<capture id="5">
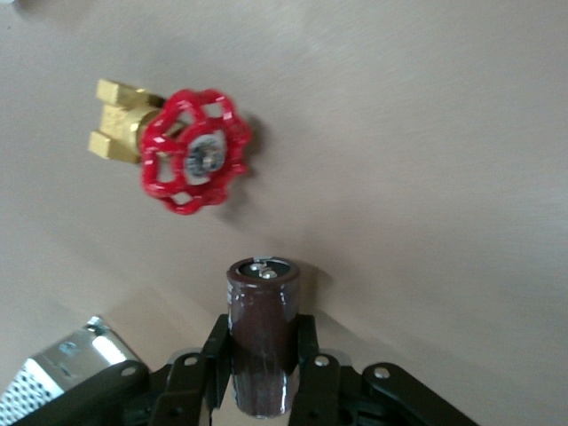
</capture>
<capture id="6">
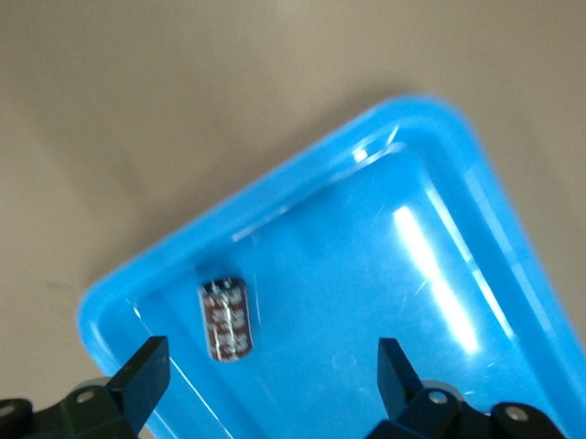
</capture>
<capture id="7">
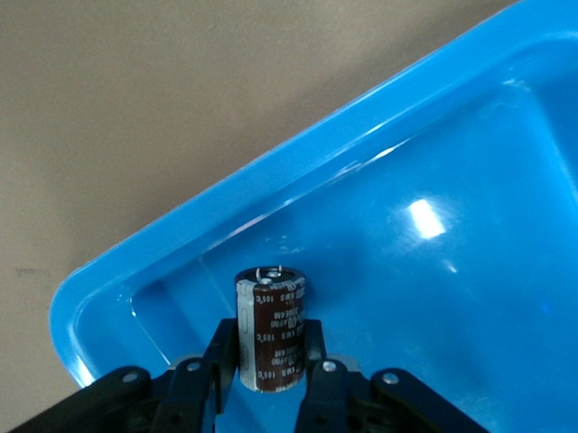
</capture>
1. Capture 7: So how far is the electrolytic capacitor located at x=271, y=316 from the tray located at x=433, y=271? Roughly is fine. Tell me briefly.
Looks like 8 cm.
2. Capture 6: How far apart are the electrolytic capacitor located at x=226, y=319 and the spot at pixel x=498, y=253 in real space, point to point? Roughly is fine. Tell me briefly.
Roughly 16 cm.
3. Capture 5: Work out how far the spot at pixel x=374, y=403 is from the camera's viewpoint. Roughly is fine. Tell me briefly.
10 cm or so.
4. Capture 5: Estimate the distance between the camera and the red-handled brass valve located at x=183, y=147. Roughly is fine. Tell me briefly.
It's 12 cm away.
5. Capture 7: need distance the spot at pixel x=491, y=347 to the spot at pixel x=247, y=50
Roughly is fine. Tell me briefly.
The distance is about 18 cm.
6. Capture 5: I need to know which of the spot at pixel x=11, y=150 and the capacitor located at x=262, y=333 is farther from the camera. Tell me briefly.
The spot at pixel x=11, y=150 is the more distant one.
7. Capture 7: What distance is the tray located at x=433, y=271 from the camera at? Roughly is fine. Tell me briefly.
The tray located at x=433, y=271 sits about 16 cm away.
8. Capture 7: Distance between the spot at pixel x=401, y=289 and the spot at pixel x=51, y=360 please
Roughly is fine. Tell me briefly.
They're about 20 cm apart.
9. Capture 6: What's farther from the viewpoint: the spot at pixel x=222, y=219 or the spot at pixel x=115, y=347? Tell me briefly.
The spot at pixel x=115, y=347 is the more distant one.
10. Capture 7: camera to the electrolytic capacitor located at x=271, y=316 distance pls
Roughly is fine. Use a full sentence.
The camera is 14 cm from the electrolytic capacitor located at x=271, y=316.
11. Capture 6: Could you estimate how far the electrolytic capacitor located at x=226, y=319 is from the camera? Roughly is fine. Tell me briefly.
Around 21 cm.
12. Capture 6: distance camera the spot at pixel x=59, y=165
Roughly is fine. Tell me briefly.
Roughly 23 cm from the viewpoint.
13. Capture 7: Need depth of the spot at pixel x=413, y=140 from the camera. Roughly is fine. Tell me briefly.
I'd estimate 15 cm.
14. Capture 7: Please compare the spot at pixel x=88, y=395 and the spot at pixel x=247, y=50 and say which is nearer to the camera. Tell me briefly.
The spot at pixel x=88, y=395 sits closer.
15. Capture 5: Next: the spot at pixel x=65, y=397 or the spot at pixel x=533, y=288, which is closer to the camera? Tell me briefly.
The spot at pixel x=65, y=397 is nearer the lens.
